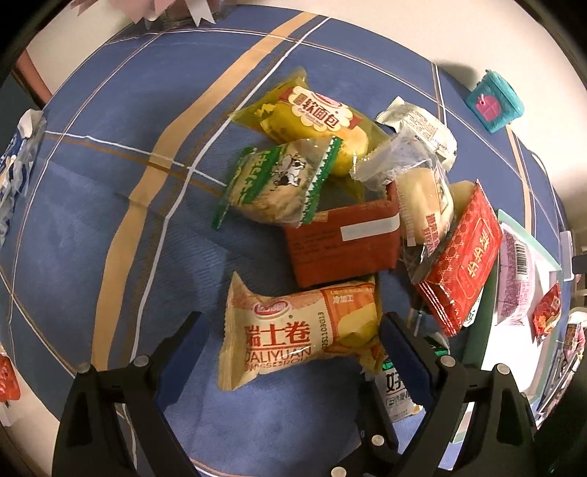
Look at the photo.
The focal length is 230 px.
<question>Give an estimate of the distance between the beige Swiss roll packet near 293,337 and the blue checked tabletop near 109,205.
Options: 17.0 centimetres | 10.7 centimetres | 26.8 centimetres</question>
<answer>17.0 centimetres</answer>
<question>Give an estimate of the distance between point 427,416 and point 409,80.
Options: 10.6 centimetres | 32.9 centimetres | 18.7 centimetres | 6.1 centimetres</question>
<answer>32.9 centimetres</answer>
<question>Give an estimate of the distance between point 282,162 and point 416,170.
Options: 33.4 centimetres | 67.4 centimetres | 16.5 centimetres | 8.2 centimetres</question>
<answer>8.2 centimetres</answer>
<question>Give an estimate of the distance between point 188,147 and point 326,388.
Options: 33.1 centimetres | 7.8 centimetres | 20.5 centimetres | 12.6 centimetres</question>
<answer>20.5 centimetres</answer>
<question>is point 326,388 more distant from the lens than the beige Swiss roll packet near 293,337
Options: No | Yes</question>
<answer>Yes</answer>
<question>Estimate the camera's range to the blue checked tabletop near 109,205.
Options: 13.4 centimetres | 7.7 centimetres</question>
<answer>13.4 centimetres</answer>
